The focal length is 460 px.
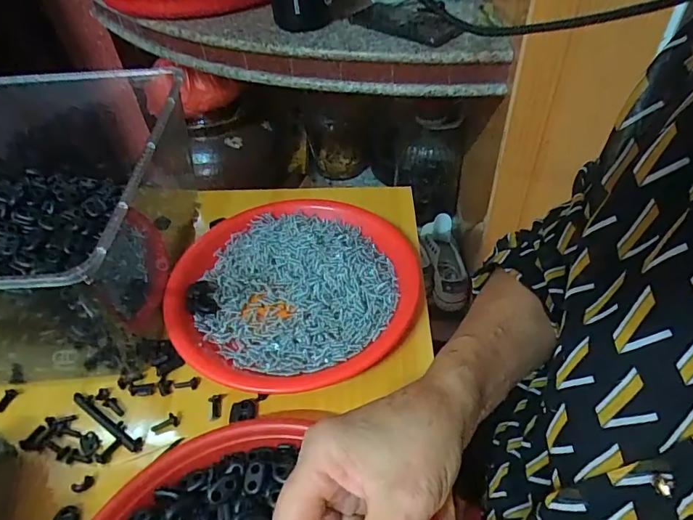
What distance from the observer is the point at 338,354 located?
388 mm

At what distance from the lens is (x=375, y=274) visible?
0.443 m

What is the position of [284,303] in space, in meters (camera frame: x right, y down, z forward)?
(-0.058, 0.041, 0.438)

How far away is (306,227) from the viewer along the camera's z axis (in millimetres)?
486

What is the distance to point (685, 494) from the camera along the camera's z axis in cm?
18.2

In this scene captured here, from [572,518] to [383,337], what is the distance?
206mm

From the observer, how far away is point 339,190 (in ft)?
1.893

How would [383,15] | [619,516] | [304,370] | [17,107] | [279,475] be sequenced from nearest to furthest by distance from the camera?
1. [619,516]
2. [279,475]
3. [304,370]
4. [17,107]
5. [383,15]

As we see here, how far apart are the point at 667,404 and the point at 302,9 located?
71.5cm

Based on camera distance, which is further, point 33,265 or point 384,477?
point 33,265

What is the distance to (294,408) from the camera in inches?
14.68

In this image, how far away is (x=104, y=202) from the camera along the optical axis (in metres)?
0.487

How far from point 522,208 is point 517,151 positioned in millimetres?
122

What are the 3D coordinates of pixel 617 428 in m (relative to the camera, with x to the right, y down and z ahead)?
(0.126, 0.078, 0.208)

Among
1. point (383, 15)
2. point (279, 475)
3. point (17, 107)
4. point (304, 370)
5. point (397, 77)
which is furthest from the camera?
point (383, 15)

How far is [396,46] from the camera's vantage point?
2.200 feet

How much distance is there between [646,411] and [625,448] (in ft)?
0.066

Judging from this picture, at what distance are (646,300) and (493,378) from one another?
0.099 metres

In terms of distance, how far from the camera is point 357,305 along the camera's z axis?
422 millimetres

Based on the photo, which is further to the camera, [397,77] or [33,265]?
[397,77]

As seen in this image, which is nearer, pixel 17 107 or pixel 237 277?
pixel 237 277

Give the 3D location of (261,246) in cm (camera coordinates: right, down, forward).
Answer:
(-8.6, -1.4, 47.4)

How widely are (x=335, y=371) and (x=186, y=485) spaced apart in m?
0.129
